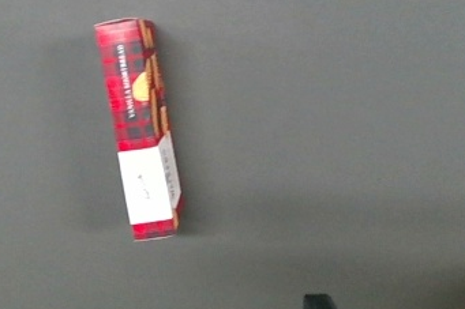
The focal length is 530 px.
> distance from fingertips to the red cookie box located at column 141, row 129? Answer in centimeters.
From the end effector fingertips to the red cookie box located at column 141, row 129 it is 34.5 cm.
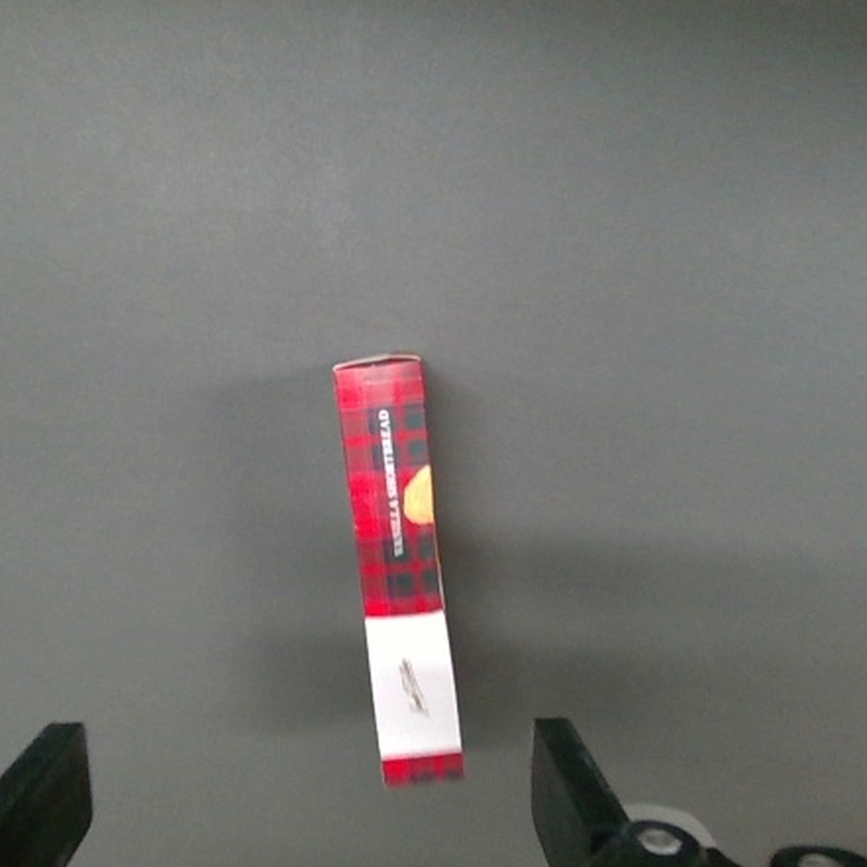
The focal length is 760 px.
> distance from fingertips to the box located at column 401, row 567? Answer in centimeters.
From the end effector fingertips to the box located at column 401, row 567 it is 20.4 cm.
